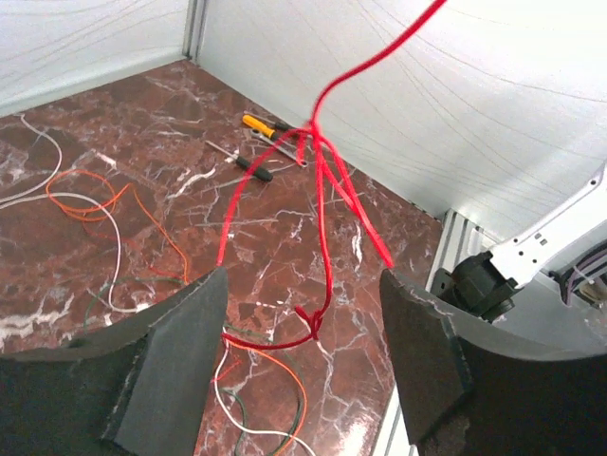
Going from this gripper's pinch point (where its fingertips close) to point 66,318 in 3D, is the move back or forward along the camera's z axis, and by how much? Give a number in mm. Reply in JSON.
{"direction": "forward", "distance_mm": 260}

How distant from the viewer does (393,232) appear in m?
0.713

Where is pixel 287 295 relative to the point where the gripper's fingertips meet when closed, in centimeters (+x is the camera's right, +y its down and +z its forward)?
(-1.8, 7.8, 38.5)

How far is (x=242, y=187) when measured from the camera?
641 millimetres

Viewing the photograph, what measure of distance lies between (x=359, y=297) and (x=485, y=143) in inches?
16.30

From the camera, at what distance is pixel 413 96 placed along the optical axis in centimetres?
73.9

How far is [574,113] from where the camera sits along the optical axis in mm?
639

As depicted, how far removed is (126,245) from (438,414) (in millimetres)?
489

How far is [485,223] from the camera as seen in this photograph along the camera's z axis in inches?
32.41

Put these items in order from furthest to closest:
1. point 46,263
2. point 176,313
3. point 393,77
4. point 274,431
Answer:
point 393,77 > point 46,263 > point 274,431 > point 176,313

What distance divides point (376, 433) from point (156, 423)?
443 mm

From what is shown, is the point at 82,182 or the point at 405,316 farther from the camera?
the point at 82,182

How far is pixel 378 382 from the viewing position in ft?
1.633

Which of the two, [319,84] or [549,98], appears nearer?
[549,98]

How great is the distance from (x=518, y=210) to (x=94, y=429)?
86.6 cm

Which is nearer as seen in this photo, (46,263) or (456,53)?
(46,263)

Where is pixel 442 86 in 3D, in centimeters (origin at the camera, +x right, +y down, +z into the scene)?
(26.4, -27.2, 70.6)

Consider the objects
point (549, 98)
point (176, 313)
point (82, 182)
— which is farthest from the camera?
point (549, 98)

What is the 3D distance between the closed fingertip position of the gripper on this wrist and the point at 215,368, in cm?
33.3

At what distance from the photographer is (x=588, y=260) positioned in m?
0.739

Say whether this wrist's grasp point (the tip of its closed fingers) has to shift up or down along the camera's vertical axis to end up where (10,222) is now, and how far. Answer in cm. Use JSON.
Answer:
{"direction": "up", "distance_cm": 2.6}

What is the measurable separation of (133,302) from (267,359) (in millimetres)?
179

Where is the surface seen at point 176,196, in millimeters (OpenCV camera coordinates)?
(-200, -52, 580)

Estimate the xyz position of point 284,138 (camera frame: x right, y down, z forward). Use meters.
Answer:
(-0.043, -0.189, 0.773)

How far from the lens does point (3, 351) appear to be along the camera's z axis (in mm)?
369

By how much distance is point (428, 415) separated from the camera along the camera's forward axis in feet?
0.306

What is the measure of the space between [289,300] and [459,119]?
494mm
